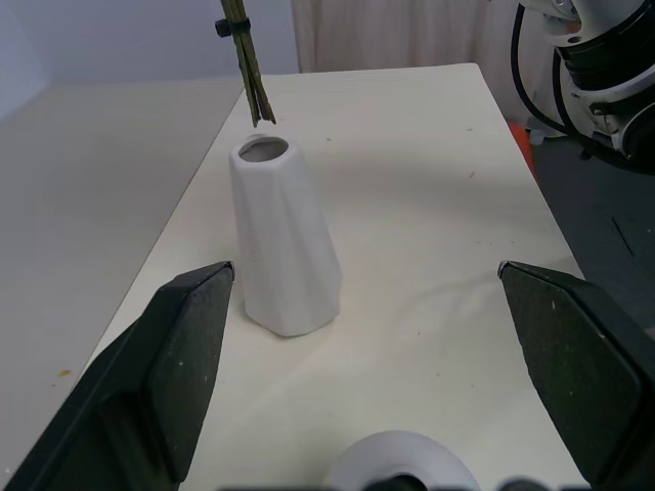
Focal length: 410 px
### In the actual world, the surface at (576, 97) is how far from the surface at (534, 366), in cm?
That's roughly 27.4 centimetres.

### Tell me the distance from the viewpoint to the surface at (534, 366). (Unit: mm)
It's roughly 89 millimetres from the lens.

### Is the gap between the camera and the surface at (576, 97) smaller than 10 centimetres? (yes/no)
No

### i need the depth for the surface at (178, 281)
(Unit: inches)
Its depth is about 3.3 inches.

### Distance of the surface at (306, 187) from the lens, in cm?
Estimated at 26.0 centimetres.

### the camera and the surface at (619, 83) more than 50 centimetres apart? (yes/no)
No

